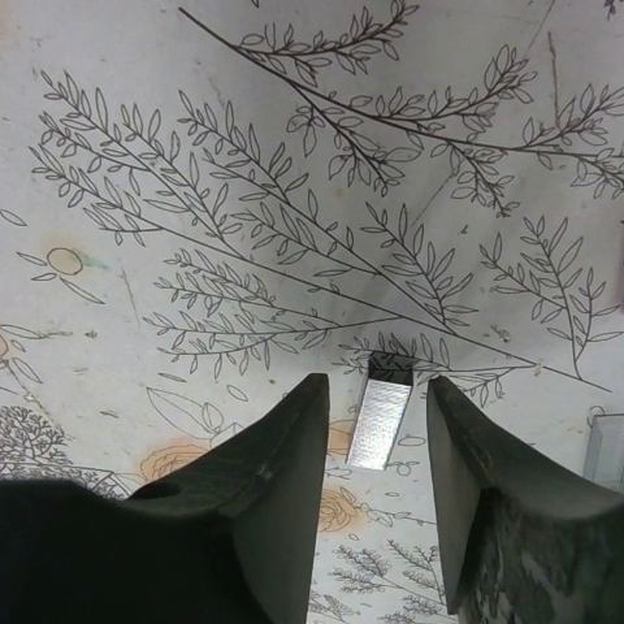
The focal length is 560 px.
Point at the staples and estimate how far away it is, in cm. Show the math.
Pixel: (382, 421)
Opposite edges: (360, 407), (403, 416)
Span in the image = sqrt((403 - 360)**2 + (416 - 407)**2) = 44 px
Real span ~ 1.2 cm
Distance = focal length * real span / span in the image = 560 * 1.2 / 44 = 15.3 cm
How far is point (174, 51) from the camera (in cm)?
10.8
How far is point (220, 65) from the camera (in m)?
0.110
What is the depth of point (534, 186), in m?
0.123
